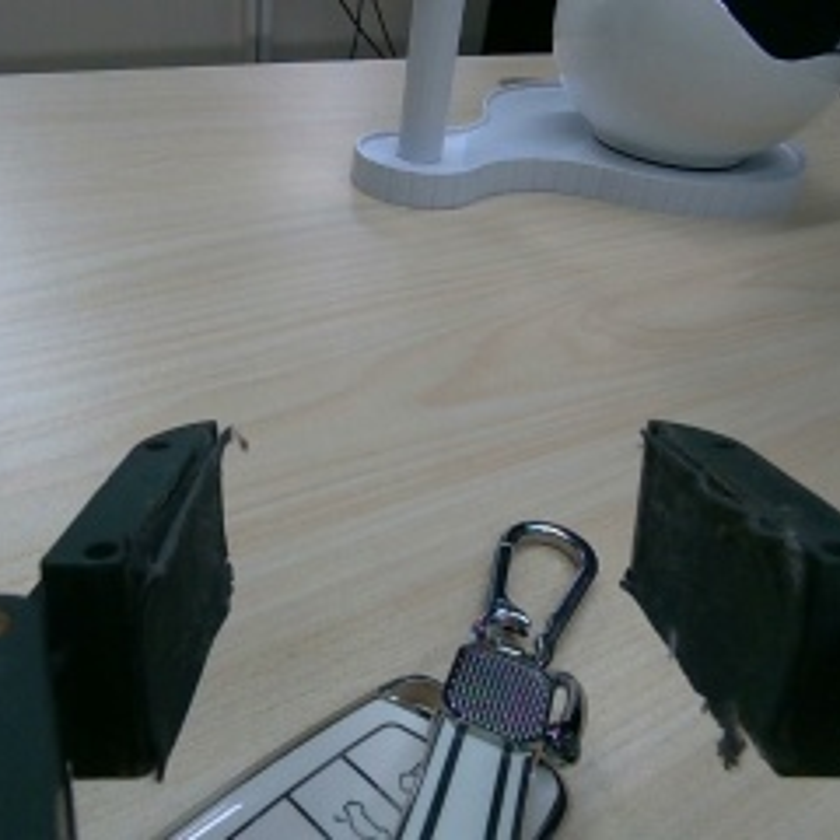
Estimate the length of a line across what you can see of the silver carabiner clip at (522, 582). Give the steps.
Real size ≈ 1.8 cm
Opposite edges: (494, 568), (575, 609)
Size in the image = sqrt((575 - 494)^2 + (609 - 568)^2) = 91 px
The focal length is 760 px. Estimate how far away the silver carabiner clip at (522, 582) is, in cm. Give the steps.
Distance = focal length * real size / size in the image = 760 * 1.8 / 91 = 15.0 cm
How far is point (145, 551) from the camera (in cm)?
7.2
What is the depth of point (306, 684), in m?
0.133
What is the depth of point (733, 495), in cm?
8.0
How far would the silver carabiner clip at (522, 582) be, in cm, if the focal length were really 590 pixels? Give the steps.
Distance = focal length * real size / size in the image = 590 * 1.8 / 91 = 11.7 cm
